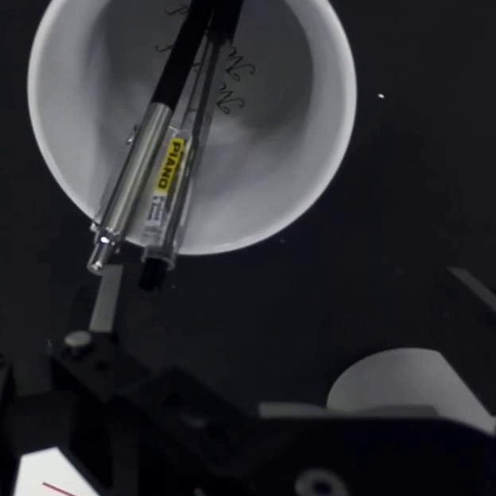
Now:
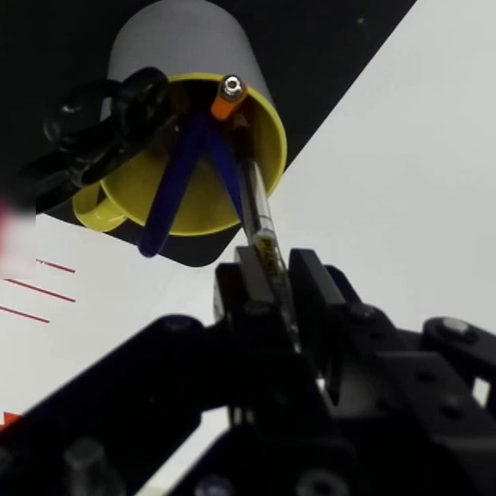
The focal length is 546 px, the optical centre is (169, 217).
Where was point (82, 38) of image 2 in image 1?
[301, 375]
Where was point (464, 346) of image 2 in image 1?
on the gripper
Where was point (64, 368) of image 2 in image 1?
out of view
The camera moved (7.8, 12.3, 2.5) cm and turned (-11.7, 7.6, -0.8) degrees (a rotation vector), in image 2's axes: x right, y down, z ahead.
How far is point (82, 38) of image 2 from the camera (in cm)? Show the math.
Same point in image 1: (301, 375)
Lens distortion: small
Without the rotation = (301, 375) rotated by (11.7, -7.6, 0.8) degrees = (221, 258)
Shift in y = 258 − 38 = 220 px
Pixels from centre = 258 − 217 = 41 px
Depth = (focal length × move down − pixels from centre × move ahead) / shift = (546 × 12.3 − 41 × 2.5) / 220 = (6715.8 − 102.5) / 220 = 6613.3 / 220 = 30.1 cm
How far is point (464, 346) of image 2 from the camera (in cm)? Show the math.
Same point in image 1: it moves with the camera, so can't triangulate
Depth ≈ 11.7 cm
